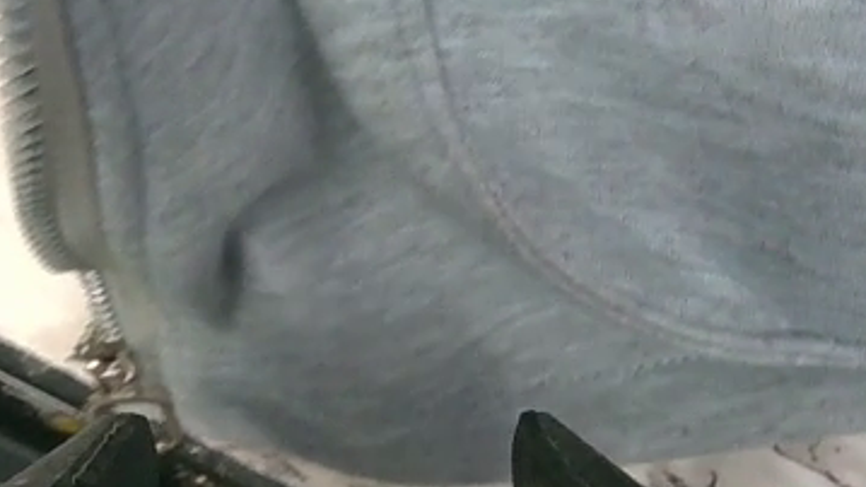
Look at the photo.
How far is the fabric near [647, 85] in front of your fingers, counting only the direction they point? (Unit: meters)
0.016 m
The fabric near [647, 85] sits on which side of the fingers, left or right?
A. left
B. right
B. right
